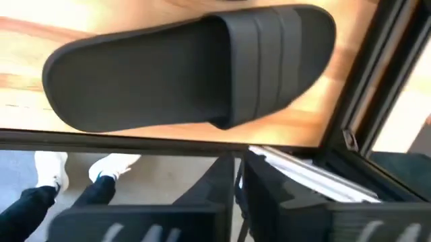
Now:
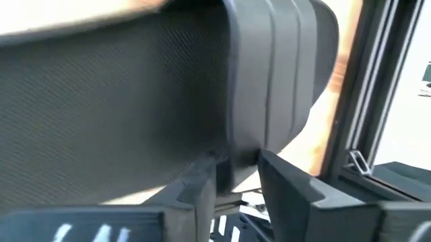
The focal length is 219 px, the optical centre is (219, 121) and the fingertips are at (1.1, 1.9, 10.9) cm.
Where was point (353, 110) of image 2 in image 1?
[351, 97]
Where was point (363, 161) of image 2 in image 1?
[354, 140]
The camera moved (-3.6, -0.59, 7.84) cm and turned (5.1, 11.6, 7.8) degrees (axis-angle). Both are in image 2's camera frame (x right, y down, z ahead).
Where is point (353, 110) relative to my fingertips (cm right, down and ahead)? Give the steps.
Same point in image 1: (351, 97)
Lens distortion: small
Corrected for the turn = (351, 97) rotated by (-5.1, -11.6, -7.8) degrees = (293, 105)
Shift in x = 293 − 353 = -60 px
Pixels from centre = 293 − 219 = 74 px
Depth = (focal length × move right − pixels from centre × move ahead) / shift = (219 × (-3.6) − 74 × 7.84) / (-60) = (-788.4 − 580.16) / (-60) = -1368.56 / (-60) = 22.8 cm
Right of the camera ≈ 14.1 cm
Down from the camera ≈ -1.2 cm
From the fingertips = (right, down, depth) − fingertips = (14.1, -1.2, 22.8) − (1.1, 1.9, 10.9) = (13.0, -3.1, 11.9) cm
Is that point where the fingertips would close? no
